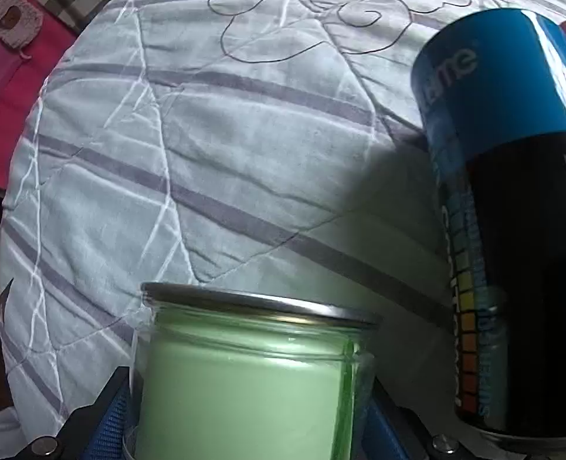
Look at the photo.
<question>Does the round quilt-covered table at column 190, row 115 sit beyond the 7.5 cm mark from the camera?
A. Yes
B. No</question>
<answer>A. Yes</answer>
<question>What distance separates pixel column 1, row 77 from the camera?
A. 61.2 cm
B. 39.3 cm</question>
<answer>A. 61.2 cm</answer>
<question>Tell me the distance from the viewpoint to pixel column 502, row 127.
A. 3.3 cm
B. 1.5 cm
C. 7.2 cm</question>
<answer>C. 7.2 cm</answer>
<question>What's the spatial distance between the round quilt-covered table at column 190, row 115 and pixel column 2, row 66?
A. 81.4 cm
B. 25.9 cm
C. 37.9 cm
D. 55.6 cm</question>
<answer>A. 81.4 cm</answer>
<question>At what distance from the camera does pixel column 465, row 142 appear?
A. 2.5 cm
B. 4.5 cm
C. 8.2 cm
D. 14.8 cm</question>
<answer>C. 8.2 cm</answer>
<question>Give me the depth of pixel column 355, row 395.
A. 21.1 cm
B. 7.9 cm
C. 12.9 cm</question>
<answer>B. 7.9 cm</answer>
<question>Could you estimate how far pixel column 86, row 335 is from the camera?
A. 4.7 cm
B. 15.1 cm
C. 8.4 cm</question>
<answer>B. 15.1 cm</answer>
<question>For this image, determine the depth of pixel column 345, row 313.
A. 7.6 cm
B. 16.1 cm</question>
<answer>A. 7.6 cm</answer>
